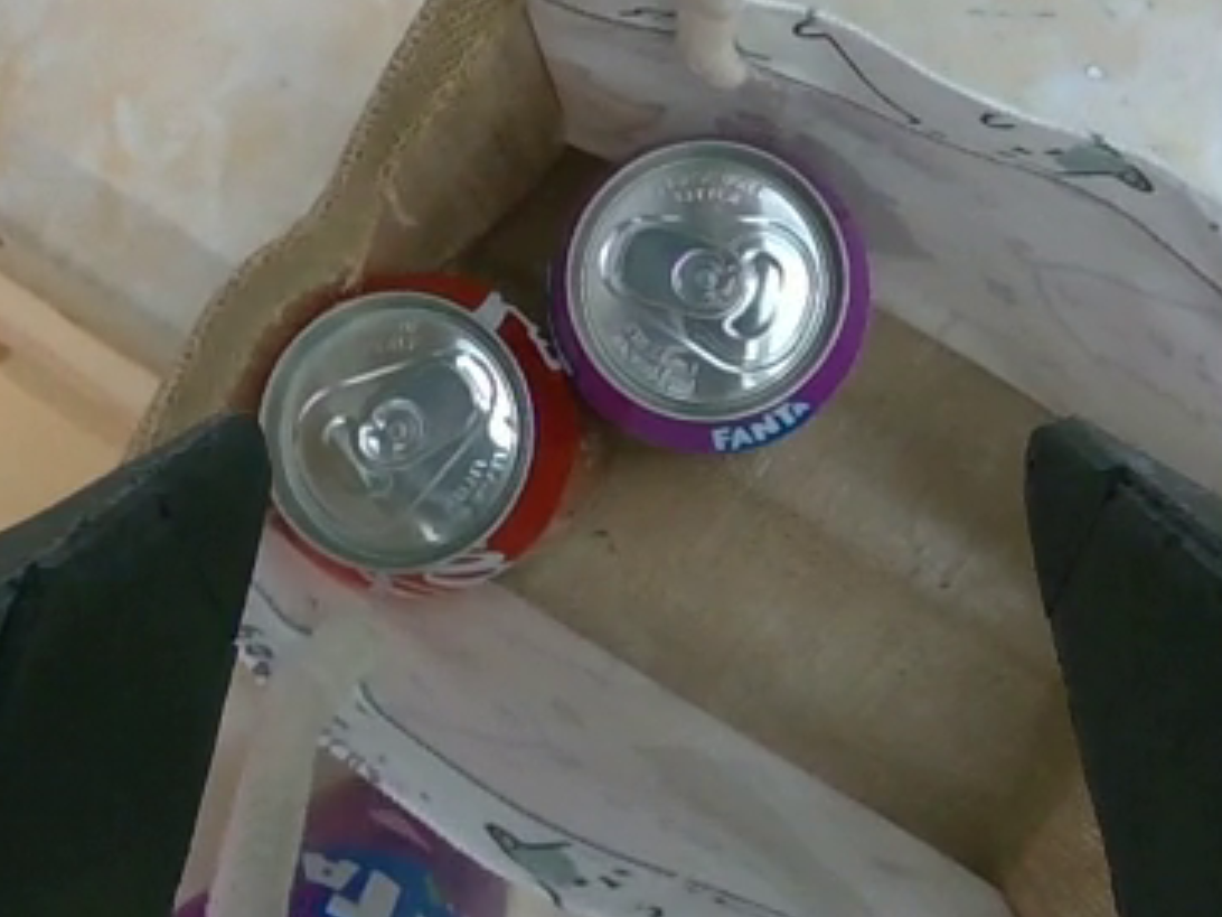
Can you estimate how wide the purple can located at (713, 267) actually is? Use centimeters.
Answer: Roughly 6.1 cm.
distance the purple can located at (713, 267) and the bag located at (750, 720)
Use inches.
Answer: Close to 6.0 in.
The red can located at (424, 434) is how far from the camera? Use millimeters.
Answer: Estimated at 249 mm.
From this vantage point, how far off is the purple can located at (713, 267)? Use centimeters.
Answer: I'd estimate 25.1 cm.
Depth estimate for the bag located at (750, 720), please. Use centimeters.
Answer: That's 34.7 cm.
